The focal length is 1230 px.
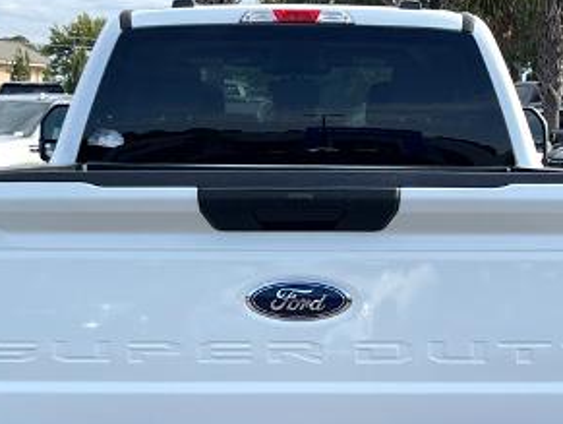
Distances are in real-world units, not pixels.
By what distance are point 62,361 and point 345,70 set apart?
2.20 metres

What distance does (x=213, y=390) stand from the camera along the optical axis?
10.2 feet

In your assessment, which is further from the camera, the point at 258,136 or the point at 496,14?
the point at 496,14

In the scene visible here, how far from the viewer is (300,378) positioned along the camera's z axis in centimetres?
311

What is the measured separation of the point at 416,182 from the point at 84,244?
0.85 metres

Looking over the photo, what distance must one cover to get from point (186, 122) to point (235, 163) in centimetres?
26

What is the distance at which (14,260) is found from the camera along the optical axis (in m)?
3.08

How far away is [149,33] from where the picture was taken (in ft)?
16.2

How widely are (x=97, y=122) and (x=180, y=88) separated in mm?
355

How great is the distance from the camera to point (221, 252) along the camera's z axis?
310 cm

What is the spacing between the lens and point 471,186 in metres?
3.08

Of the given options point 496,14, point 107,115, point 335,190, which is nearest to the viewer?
point 335,190

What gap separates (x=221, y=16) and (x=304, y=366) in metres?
2.16

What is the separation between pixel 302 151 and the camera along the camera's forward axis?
16.1 ft

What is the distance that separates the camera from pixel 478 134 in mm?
4827

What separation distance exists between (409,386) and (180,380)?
580mm

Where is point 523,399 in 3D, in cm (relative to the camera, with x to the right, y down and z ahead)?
(61, 48, 310)

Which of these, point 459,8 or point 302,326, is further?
point 459,8

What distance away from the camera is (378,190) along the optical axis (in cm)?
306

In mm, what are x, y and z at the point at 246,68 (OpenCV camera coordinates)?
(-138, -569, 4920)

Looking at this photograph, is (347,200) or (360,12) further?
(360,12)

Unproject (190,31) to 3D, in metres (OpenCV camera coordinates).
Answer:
(-0.36, -0.71, 4.91)

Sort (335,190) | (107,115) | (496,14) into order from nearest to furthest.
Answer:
(335,190), (107,115), (496,14)
